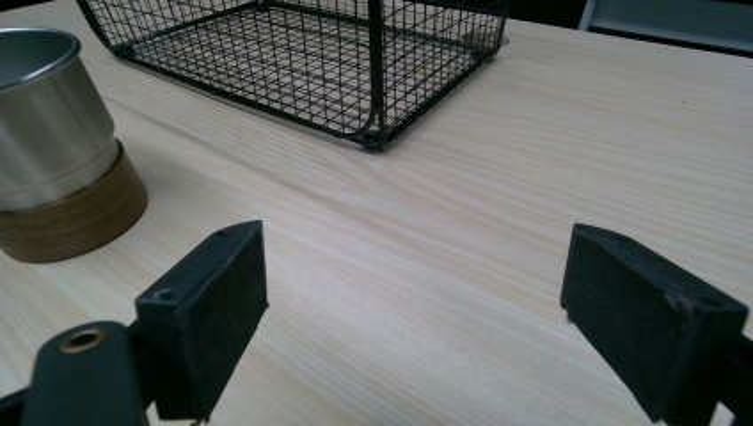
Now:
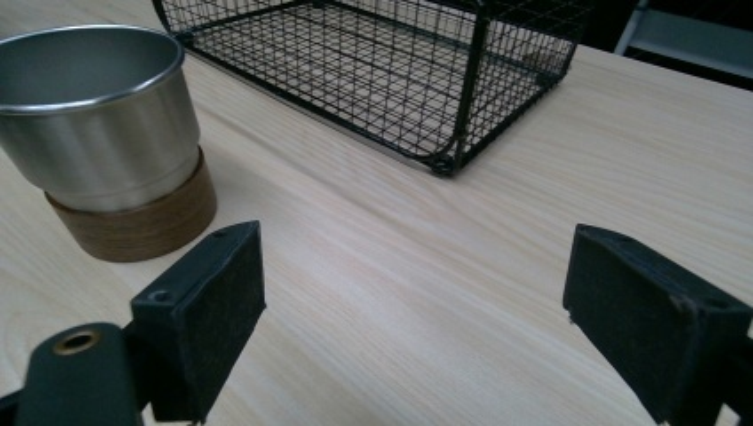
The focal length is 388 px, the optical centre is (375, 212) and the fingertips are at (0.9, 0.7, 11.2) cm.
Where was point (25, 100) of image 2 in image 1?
out of view
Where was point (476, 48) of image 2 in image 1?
[374, 18]
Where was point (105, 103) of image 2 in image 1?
out of view
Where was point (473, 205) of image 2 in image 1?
[403, 175]
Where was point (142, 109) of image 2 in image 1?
[37, 99]
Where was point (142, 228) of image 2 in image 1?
[60, 224]
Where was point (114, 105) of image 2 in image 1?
[3, 95]
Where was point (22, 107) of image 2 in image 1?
out of view
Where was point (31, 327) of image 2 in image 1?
out of view
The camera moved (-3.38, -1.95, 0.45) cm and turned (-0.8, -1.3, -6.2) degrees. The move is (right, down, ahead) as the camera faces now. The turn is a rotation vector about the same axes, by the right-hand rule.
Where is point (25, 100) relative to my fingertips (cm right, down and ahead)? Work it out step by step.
Match in image 1: out of view, so can't triangulate
Depth ≈ 17.1 cm
Right of the camera ≈ -15.6 cm
Down from the camera ≈ -5.0 cm
From the fingertips = (right, down, depth) − fingertips = (-15.6, -5.0, 17.1) − (0.9, 0.7, 11.2) = (-16.5, -5.7, 5.9) cm
Between the fingers? no
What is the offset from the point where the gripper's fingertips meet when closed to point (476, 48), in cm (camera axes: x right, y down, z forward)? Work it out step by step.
Match in image 1: (374, 18)
Lens distortion: small
With the camera's turn undone = (374, 18) rotated by (0.8, 1.3, 6.2) degrees = (404, 13)
Shift in x = 404 − 476 = -72 px
Pixels from centre = 404 − 375 = 29 px
Depth = (focal length × move right − pixels from centre × move ahead) ÷ shift = (388 × (-3.38) − 29 × 0.45) ÷ (-72) = (-1311.44 − 13.05) ÷ (-72) = -1324.49 ÷ (-72) = 18.4 cm
Right of the camera = (x − centre x) × depth ÷ focal length = (476 − 375) × 18.4 ÷ 388 = 4.8 cm
Down from the camera = (y − centre y) × depth ÷ focal length = (48 − 212) × 18.4 ÷ 388 = -7.8 cm
From the fingertips = (right, down, depth) − fingertips = (4.8, -7.8, 18.4) − (0.9, 0.7, 11.2) = (3.9, -8.5, 7.2) cm
Between the fingers? no
